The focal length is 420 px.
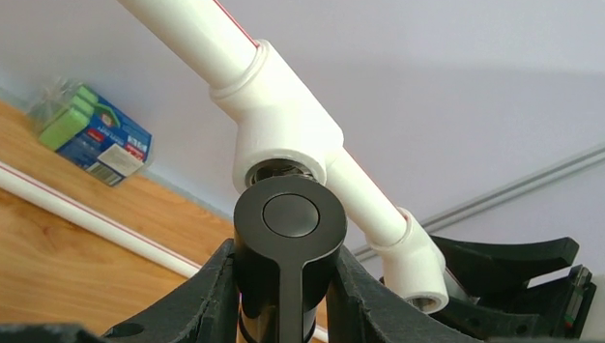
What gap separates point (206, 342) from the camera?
7.7cm

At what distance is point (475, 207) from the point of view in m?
0.964

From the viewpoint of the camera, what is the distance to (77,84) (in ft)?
1.770

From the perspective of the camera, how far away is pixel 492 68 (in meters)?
0.667

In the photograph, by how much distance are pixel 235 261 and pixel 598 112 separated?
0.906 meters

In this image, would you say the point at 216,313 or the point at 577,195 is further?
the point at 577,195

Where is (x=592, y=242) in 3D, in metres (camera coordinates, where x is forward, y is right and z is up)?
(0.833, 0.576, -0.141)

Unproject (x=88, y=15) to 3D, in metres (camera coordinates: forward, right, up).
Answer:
(0.484, -0.249, 0.180)

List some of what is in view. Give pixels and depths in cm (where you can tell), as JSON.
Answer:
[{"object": "black faucet", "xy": [289, 215], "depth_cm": 11.0}, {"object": "tee fitting", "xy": [281, 127]}]

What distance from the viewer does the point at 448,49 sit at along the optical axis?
0.624 m

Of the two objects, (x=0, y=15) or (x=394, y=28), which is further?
(x=394, y=28)

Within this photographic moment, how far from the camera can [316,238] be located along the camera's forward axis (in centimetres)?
10.7

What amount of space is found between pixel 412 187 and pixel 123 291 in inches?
23.63

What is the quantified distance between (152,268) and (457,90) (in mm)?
551

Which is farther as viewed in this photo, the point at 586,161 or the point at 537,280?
the point at 586,161

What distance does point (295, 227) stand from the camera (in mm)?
108

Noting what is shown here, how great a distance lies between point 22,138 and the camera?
0.507 metres

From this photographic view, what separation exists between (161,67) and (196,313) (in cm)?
52.8
